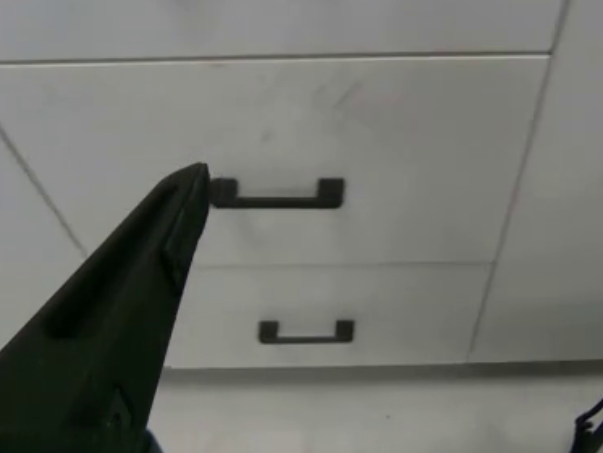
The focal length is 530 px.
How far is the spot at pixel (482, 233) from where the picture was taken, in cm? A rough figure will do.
41cm.
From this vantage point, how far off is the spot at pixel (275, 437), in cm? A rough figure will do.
68cm.
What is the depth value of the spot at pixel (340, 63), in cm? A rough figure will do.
31cm.
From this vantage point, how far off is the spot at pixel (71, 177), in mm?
404mm.
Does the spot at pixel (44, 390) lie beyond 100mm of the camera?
No.
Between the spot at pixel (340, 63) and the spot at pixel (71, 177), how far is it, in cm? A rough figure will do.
22cm.
